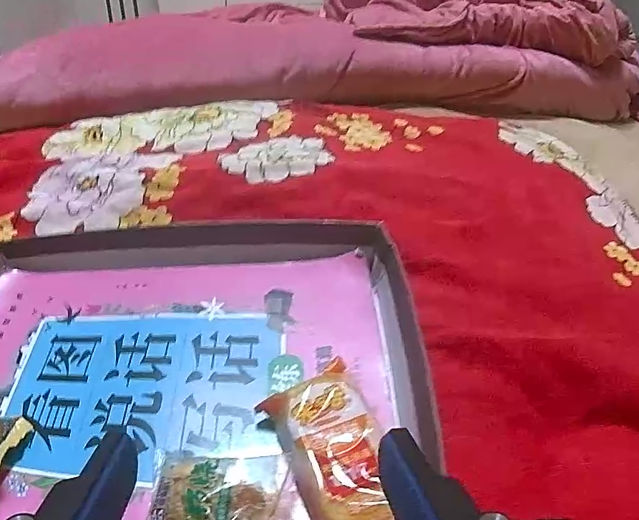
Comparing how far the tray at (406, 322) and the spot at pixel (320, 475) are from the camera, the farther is the tray at (406, 322).
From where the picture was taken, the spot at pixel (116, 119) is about 0.52 metres away.
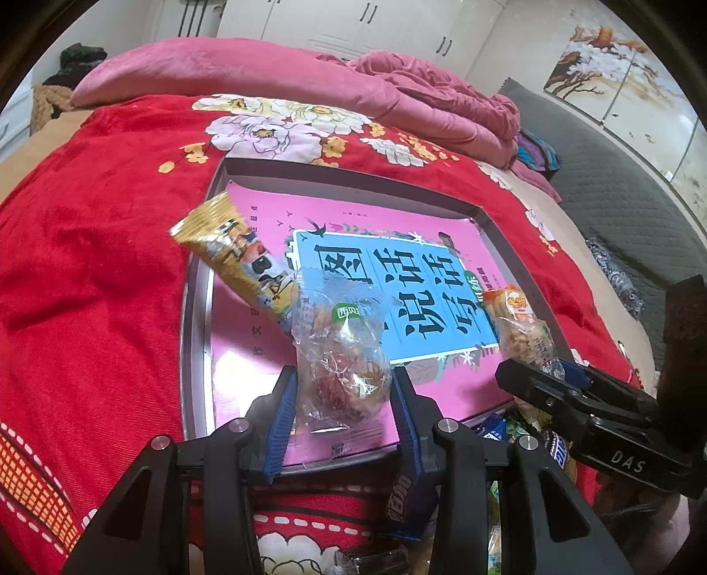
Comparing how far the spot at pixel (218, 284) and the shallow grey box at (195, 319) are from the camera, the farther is the spot at pixel (218, 284).
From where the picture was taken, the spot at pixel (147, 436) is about 0.09 metres away.
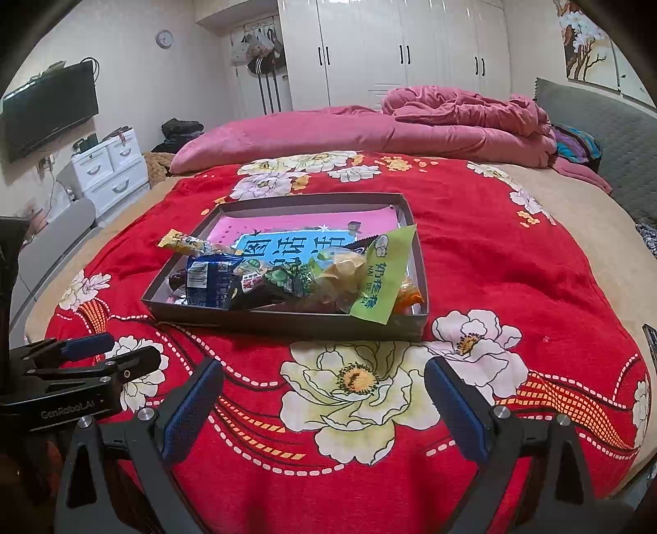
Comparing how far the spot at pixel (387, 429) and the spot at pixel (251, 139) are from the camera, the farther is the spot at pixel (251, 139).
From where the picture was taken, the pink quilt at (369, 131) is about 0.61 metres away.
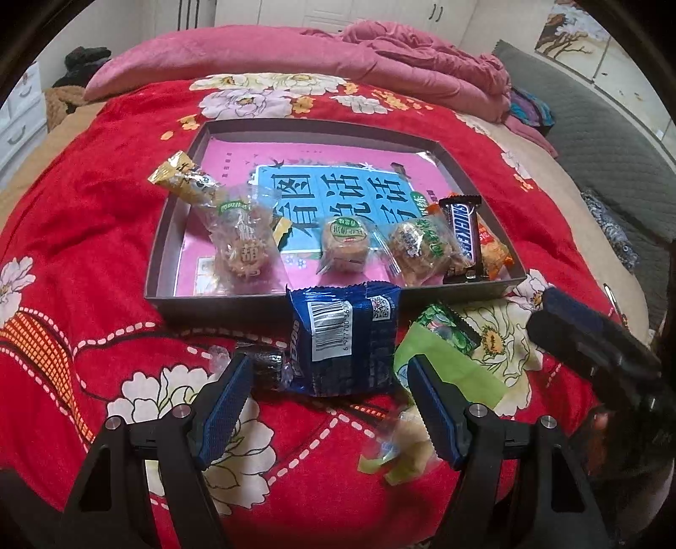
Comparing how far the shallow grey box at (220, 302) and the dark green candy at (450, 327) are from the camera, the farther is the dark green candy.
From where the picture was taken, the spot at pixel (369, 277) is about 0.19 metres away.
